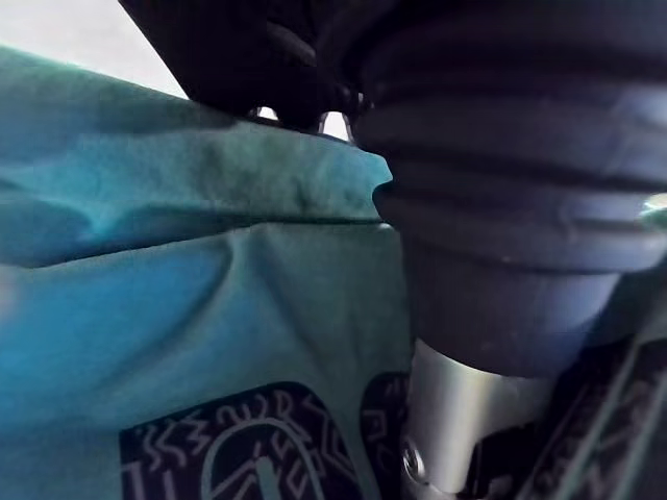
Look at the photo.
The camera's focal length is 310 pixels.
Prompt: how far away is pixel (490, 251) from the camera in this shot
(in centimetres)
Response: 6.0 cm

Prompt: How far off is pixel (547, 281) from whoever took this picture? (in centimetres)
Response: 6.3 cm

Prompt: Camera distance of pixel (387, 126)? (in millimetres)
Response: 69 mm

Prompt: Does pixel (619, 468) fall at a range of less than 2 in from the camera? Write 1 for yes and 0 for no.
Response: 0

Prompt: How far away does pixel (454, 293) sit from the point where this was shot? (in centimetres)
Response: 6.8 cm

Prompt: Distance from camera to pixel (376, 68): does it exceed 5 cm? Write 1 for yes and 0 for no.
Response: 1

